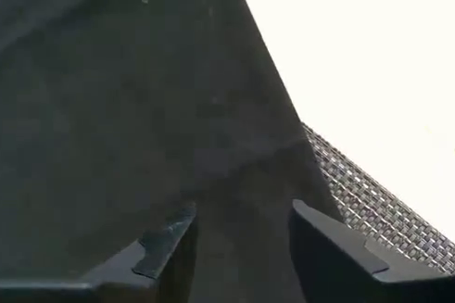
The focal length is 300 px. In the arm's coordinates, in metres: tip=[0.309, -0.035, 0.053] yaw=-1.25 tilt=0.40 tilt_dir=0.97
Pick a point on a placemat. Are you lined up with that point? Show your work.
Placemat: pixel (383, 222)
Spot straight below the gripper: (266, 196)
Error right in the image ≈ 0.059 m
Error up in the image ≈ -0.011 m
Image right, in the arm's axes = (cos(yaw), sin(yaw)) = (cos(-1.25), sin(-1.25)) = (0.315, -0.949)
Image up, in the arm's axes = (-sin(yaw), cos(yaw)) = (0.949, 0.315)
Move = error right * image right + error up * image up = 0.059 * (0.315, -0.949) + (-0.011) * (0.949, 0.315) = (0.008, -0.059) m
New position = tip + move = (0.309, -0.035) + (0.008, -0.059) = (0.317, -0.094) m
Length of the move = sqrt(0.008^2 + (-0.059)^2) = 0.060 m
Lined up (within 0.02 m)? 0.060 >= 0.02, so no
